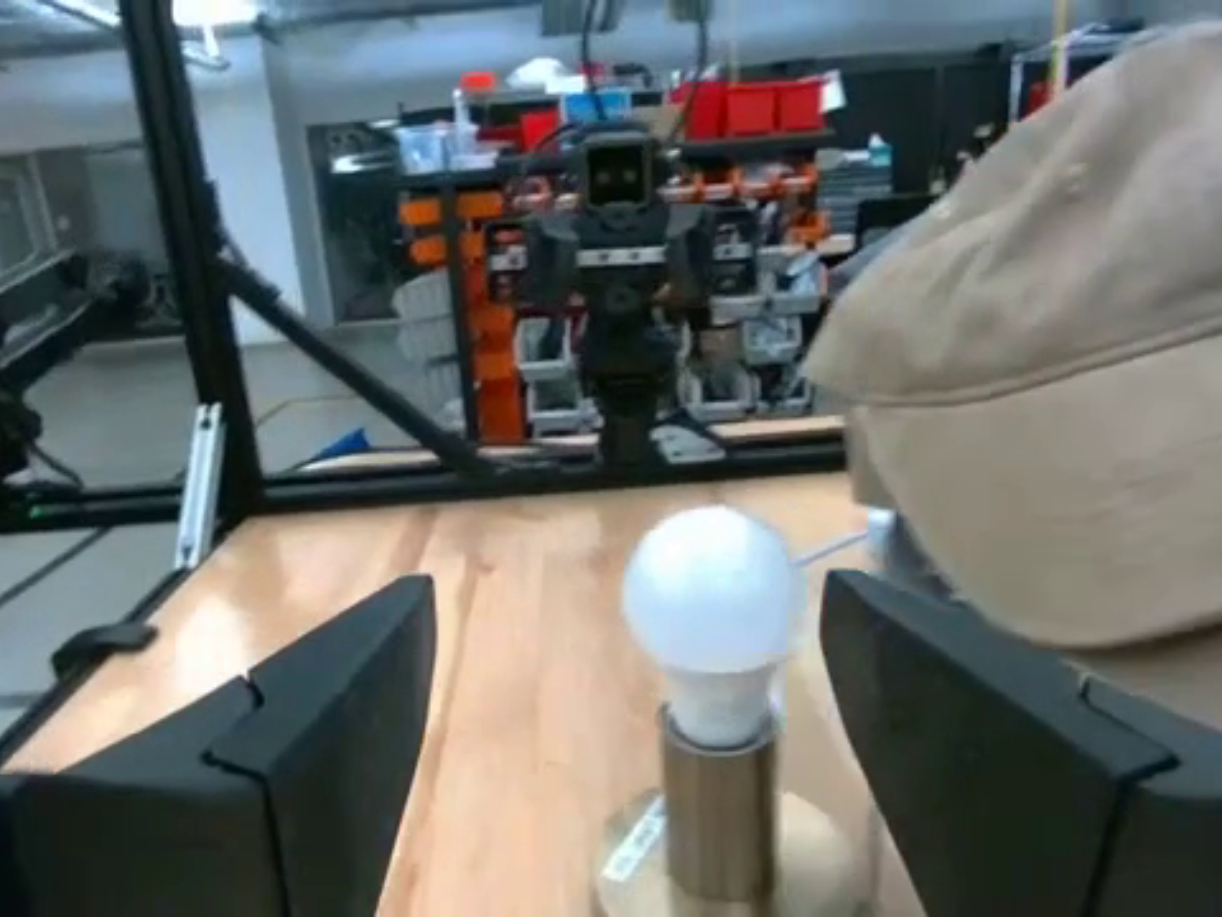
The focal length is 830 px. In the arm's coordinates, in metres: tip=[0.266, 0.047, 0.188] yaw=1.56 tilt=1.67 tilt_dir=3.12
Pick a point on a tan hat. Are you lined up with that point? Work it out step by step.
Tan hat: at (1103, 383)
Spot straight below the gripper: below the image
Error right in the image ≈ 0.131 m
Error up in the image ≈ 0.102 m
Image right, in the arm's axes = (cos(yaw), sin(yaw)) = (cos(1.56), sin(1.56)) = (0.011, 1.000)
Image up, in the arm's axes = (-sin(yaw), cos(yaw)) = (-1.000, 0.011)
Move = error right * image right + error up * image up = 0.131 * (0.011, 1.000) + 0.102 * (-1.000, 0.011) = (-0.101, 0.132) m
Goal = tip + move = (0.266, 0.047) + (-0.101, 0.132) = (0.165, 0.179) m
Length of the move = sqrt((-0.101)^2 + 0.132^2) = 0.166 m
Lined up (within 0.02 m)? 0.166 >= 0.02, so no
